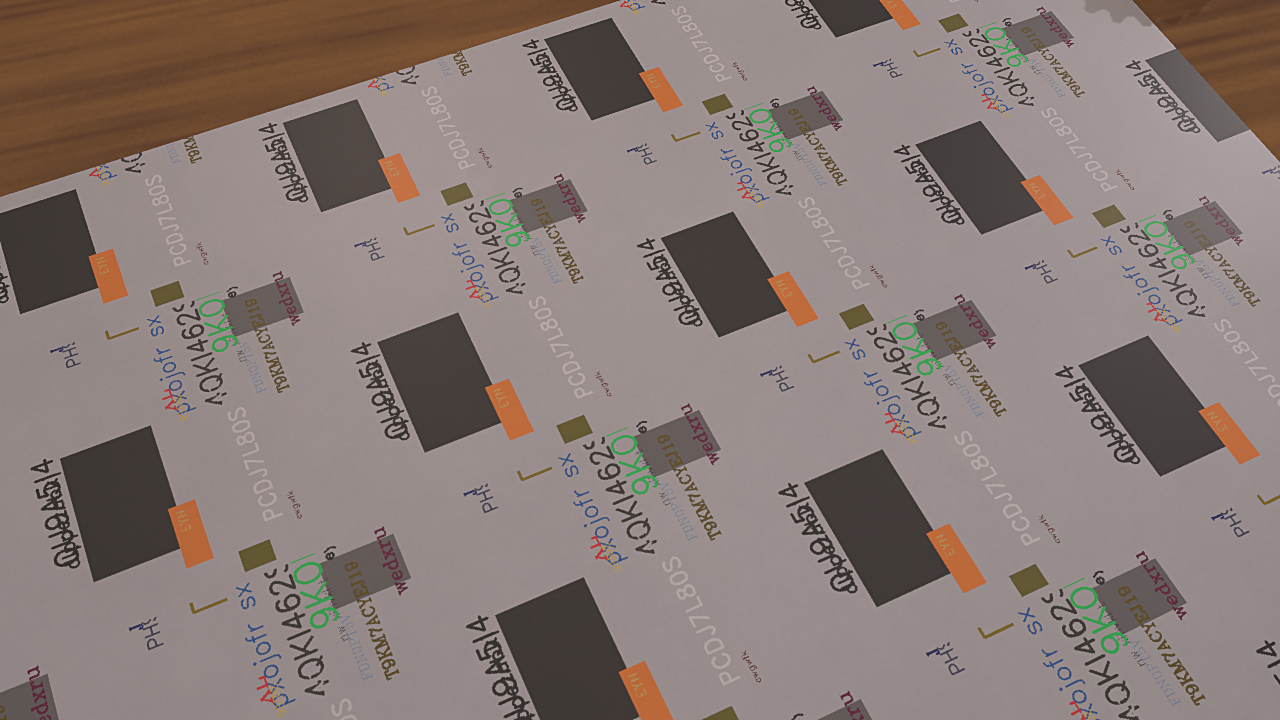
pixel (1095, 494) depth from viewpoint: 20.7cm.
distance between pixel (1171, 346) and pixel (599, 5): 12.4cm.
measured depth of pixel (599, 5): 25.9cm.
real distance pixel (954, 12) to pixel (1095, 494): 10.5cm.
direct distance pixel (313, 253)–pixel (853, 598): 10.7cm.
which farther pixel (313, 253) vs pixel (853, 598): Pixel (313, 253).
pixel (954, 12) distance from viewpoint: 26.0cm.
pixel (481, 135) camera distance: 24.1cm.
